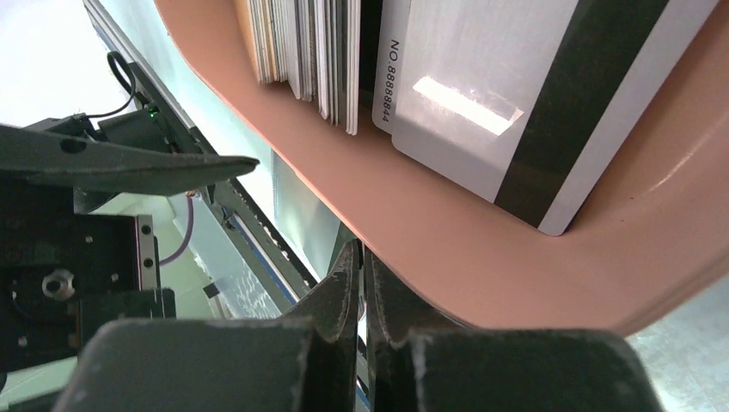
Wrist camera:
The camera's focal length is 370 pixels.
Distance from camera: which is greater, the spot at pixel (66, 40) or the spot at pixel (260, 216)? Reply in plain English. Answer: The spot at pixel (66, 40), by depth.
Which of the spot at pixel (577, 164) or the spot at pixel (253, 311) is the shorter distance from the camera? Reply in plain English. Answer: The spot at pixel (577, 164) sits closer.
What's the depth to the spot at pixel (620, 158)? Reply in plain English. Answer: Roughly 0.079 meters from the viewpoint.
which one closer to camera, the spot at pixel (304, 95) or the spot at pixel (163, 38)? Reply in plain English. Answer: the spot at pixel (304, 95)
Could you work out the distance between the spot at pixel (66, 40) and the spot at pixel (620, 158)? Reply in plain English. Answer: Roughly 0.755 meters in a straight line.
